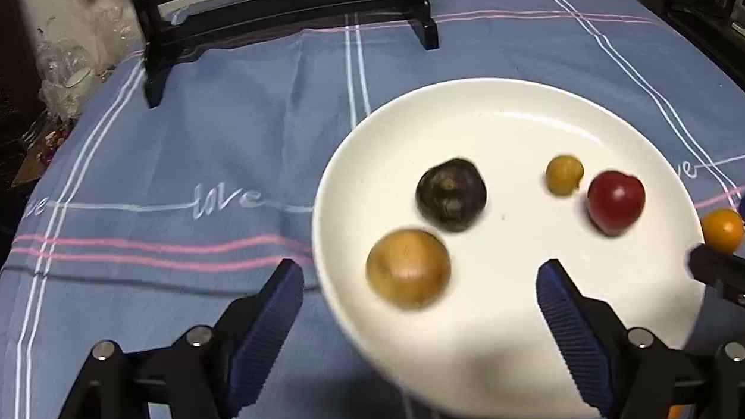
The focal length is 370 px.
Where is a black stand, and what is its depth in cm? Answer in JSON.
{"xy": [279, 8], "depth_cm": 38.9}
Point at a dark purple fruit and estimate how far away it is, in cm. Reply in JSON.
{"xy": [450, 194], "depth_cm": 22.1}
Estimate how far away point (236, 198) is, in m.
0.231
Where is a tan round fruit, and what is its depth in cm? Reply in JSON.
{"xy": [408, 268], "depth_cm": 17.9}
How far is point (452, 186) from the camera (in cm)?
22.3
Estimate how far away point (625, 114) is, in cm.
31.6
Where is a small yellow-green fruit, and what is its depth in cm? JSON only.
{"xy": [563, 175], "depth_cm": 24.0}
